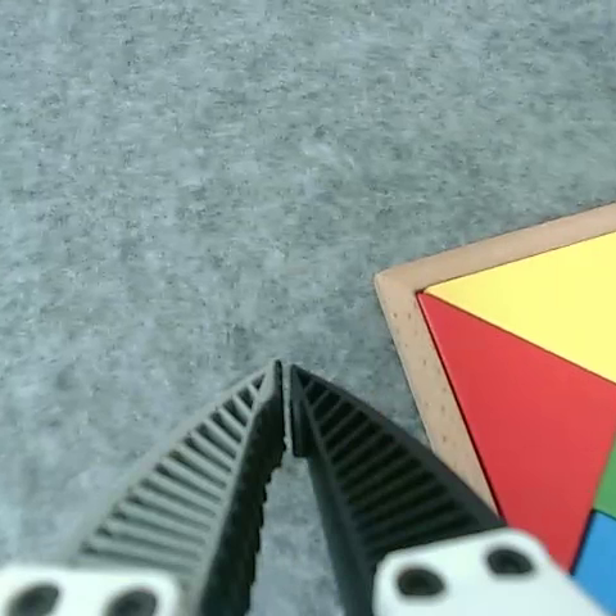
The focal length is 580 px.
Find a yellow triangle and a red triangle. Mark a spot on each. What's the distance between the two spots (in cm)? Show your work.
Yellow triangle: at (588, 300), depth ≈ 17.9 cm
Red triangle: at (542, 417), depth ≈ 16.7 cm
Gap in the image plane ≈ 3.8 cm
Depth gap = 17.9 - 16.7 = 1.2 cm
Distance = √(gap in the image plane² + depth gap²) = √(3.8² + 1.2²) = 4.0 cm
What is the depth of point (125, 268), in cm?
18.0
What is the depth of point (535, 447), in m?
0.164
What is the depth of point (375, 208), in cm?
19.1
